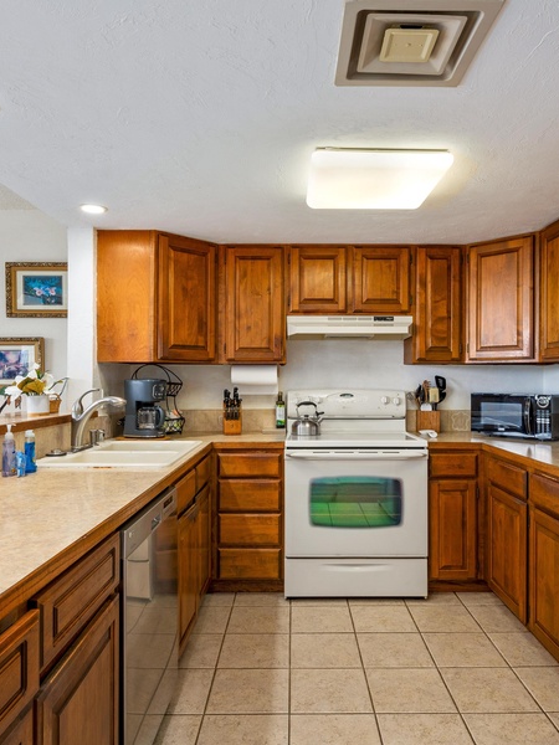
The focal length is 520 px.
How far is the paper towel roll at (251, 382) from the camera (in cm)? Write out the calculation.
Edges: (230, 380), (278, 380)
Actual size ≈ 31.2 cm
Size in the image = 278 − 230 = 48 px
Distance from the camera = focal length × actual size ÷ size in the image = 520 × 31.2 ÷ 48 = 338.0 cm
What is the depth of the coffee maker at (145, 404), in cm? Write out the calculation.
Edges: (145, 378), (145, 437)
Actual size ≈ 35.4 cm
Size in the image = 437 − 378 = 59 px
Distance from the camera = focal length × actual size ÷ size in the image = 520 × 35.4 ÷ 59 = 312.0 cm
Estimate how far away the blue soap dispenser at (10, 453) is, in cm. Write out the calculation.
Edges: (10, 423), (9, 476)
Actual size ≈ 19.5 cm
Size in the image = √((10 − 9)² + (476 − 423)²) = 53 px
Distance from the camera = focal length × actual size ÷ size in the image = 520 × 19.5 ÷ 53 = 191.3 cm
